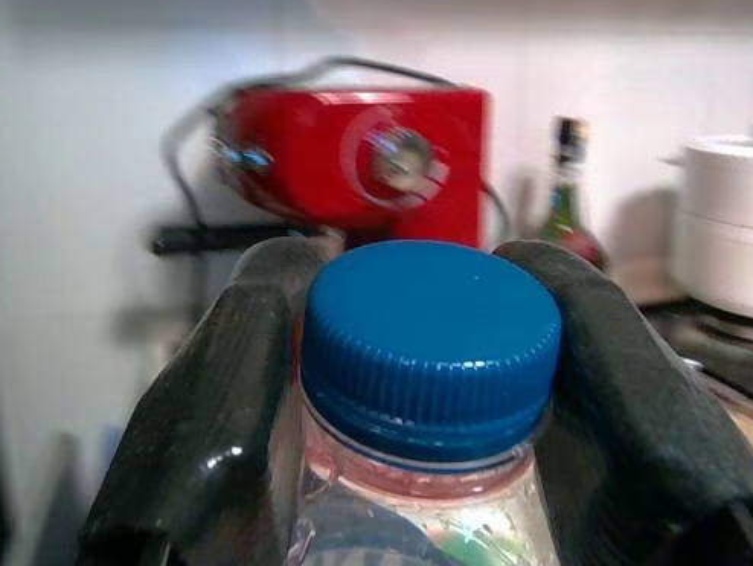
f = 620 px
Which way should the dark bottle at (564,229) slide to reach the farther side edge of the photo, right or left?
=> left
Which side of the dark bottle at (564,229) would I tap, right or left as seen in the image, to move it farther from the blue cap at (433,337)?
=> left
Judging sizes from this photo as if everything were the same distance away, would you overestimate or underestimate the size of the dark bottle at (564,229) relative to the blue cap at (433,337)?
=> underestimate
